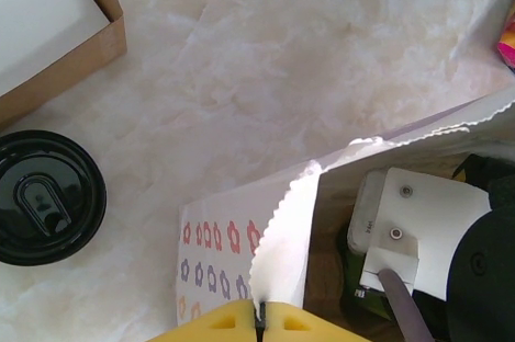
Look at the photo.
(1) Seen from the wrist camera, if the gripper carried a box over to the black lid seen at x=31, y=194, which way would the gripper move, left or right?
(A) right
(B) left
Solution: B
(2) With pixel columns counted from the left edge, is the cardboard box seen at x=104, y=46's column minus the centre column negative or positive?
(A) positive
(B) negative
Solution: B
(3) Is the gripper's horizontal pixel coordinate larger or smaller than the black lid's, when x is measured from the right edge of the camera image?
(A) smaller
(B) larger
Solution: A
